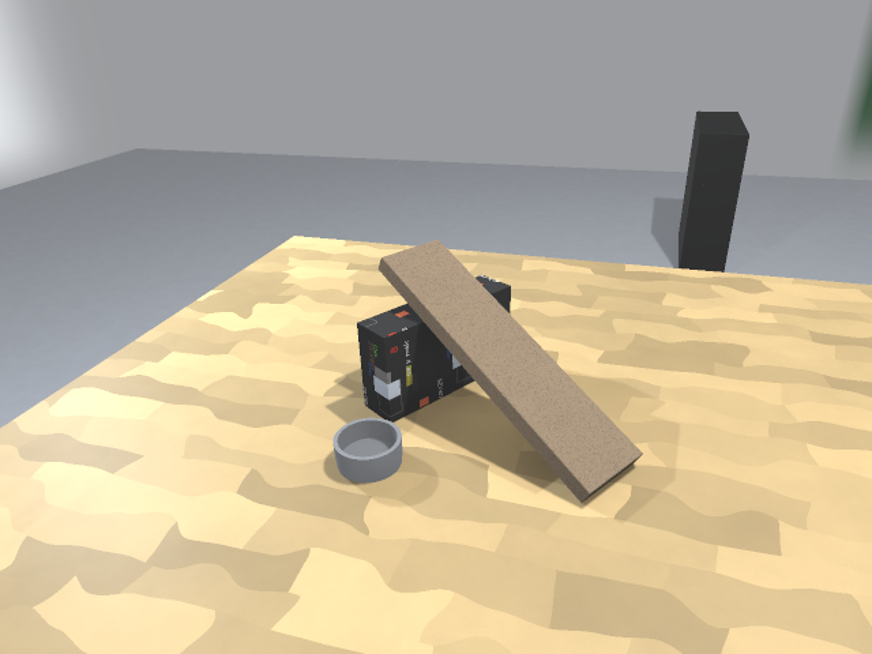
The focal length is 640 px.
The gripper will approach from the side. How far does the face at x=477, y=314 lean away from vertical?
64 deg
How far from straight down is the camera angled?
63 deg
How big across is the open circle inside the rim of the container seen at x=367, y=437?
4 centimetres
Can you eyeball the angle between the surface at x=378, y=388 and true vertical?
0 deg
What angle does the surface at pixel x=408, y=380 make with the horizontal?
90 deg
